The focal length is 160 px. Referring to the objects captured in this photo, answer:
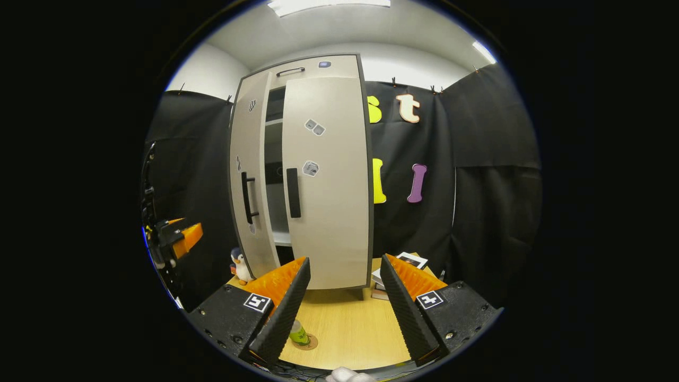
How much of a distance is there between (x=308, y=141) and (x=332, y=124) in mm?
93

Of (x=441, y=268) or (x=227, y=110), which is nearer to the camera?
(x=227, y=110)

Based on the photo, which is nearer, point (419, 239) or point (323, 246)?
point (323, 246)

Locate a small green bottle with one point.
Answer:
(298,334)

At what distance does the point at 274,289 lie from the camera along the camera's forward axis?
0.291ft

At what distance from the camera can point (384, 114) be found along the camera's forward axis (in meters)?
0.918

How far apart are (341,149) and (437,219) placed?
1.042 metres

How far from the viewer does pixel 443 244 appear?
1.107 metres

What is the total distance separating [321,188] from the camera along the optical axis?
18.25 inches

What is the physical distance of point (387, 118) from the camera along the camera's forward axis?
92.4 cm

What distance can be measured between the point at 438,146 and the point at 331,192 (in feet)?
3.320

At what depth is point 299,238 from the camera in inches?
19.61

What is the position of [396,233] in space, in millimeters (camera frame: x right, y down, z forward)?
(419, 247, 1122)

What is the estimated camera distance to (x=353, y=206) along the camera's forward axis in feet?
1.554

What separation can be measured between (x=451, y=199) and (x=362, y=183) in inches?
38.77

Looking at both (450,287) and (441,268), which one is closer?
(450,287)

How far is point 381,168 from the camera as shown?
1.013 meters

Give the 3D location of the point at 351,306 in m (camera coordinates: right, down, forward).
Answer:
(0.050, 0.483, 0.528)
